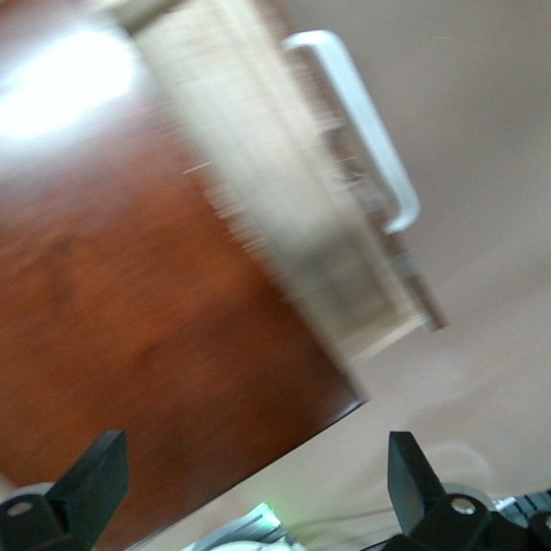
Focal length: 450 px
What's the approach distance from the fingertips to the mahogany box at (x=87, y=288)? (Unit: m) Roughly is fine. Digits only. 0.13
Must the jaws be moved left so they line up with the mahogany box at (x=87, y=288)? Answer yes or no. Yes
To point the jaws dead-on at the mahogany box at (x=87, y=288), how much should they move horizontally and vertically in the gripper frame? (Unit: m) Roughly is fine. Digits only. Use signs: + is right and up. (-0.12, 0.05)
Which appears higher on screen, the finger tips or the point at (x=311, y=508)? The finger tips
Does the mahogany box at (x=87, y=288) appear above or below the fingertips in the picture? Above
